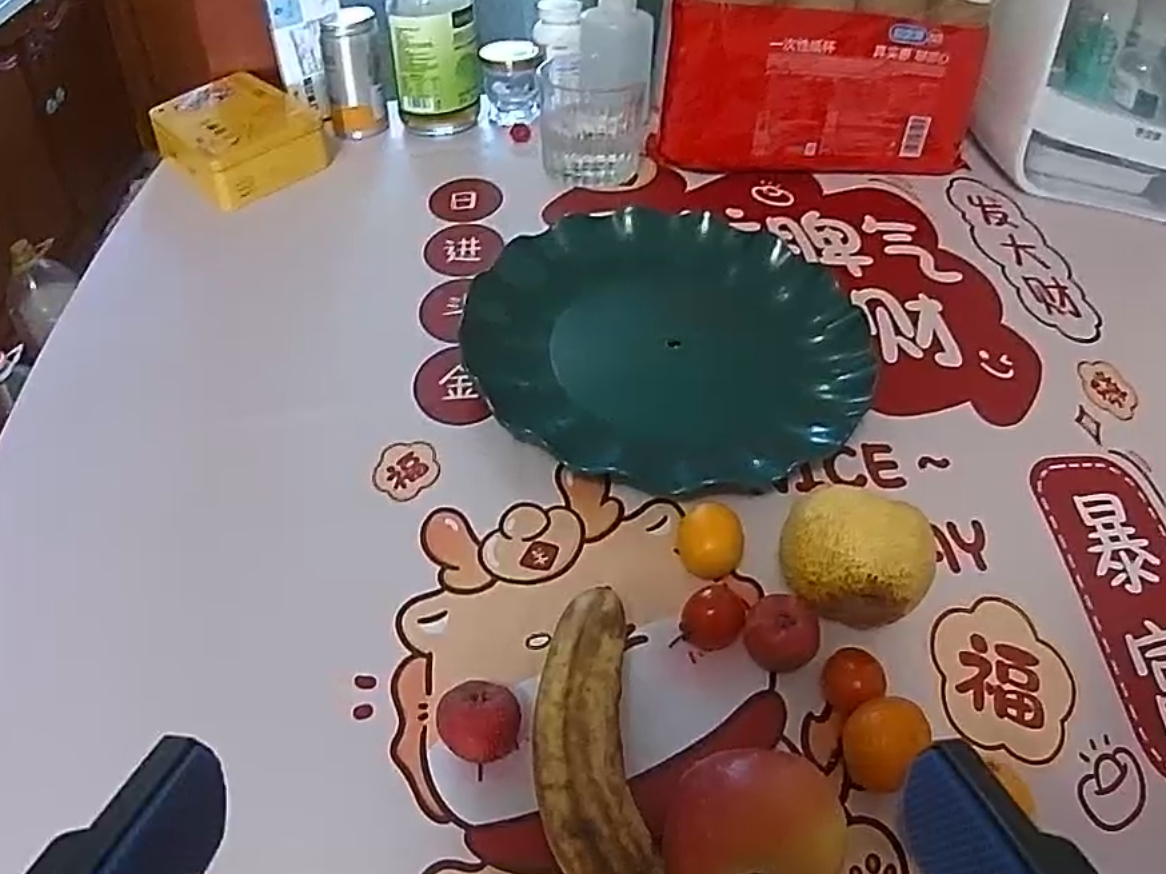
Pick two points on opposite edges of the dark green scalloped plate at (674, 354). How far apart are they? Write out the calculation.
Actual size ≈ 24.1 cm
Opposite edges: (467, 294), (868, 405)
Size in pixels = √((868 - 467)² + (405 - 294)²) = 416 px
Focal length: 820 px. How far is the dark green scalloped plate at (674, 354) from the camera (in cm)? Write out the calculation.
Distance = focal length · actual size / size in pixels = 820 · 24.1 / 416 = 47.5 cm
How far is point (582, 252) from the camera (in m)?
0.513
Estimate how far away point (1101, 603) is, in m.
0.374
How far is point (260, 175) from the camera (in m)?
0.587
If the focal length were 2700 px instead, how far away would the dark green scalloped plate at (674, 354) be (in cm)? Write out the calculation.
Distance = focal length · actual size / size in pixels = 2700 · 24.1 / 416 = 156.4 cm
